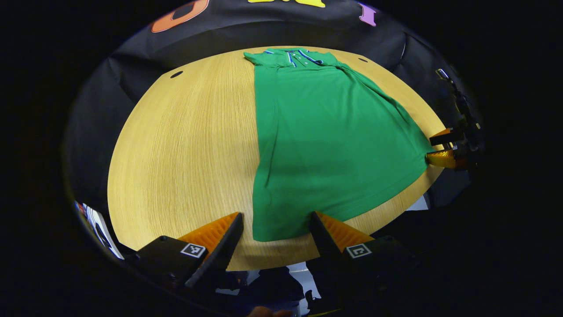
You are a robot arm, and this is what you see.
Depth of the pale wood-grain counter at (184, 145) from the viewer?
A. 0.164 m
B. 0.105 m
A. 0.164 m

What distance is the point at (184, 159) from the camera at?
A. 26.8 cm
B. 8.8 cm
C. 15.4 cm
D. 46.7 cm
C. 15.4 cm

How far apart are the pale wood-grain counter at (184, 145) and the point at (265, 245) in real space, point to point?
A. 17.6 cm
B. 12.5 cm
A. 17.6 cm

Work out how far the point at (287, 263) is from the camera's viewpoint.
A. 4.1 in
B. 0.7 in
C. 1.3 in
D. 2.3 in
A. 4.1 in

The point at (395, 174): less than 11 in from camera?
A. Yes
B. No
A. Yes

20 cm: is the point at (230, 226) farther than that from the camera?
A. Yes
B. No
B. No

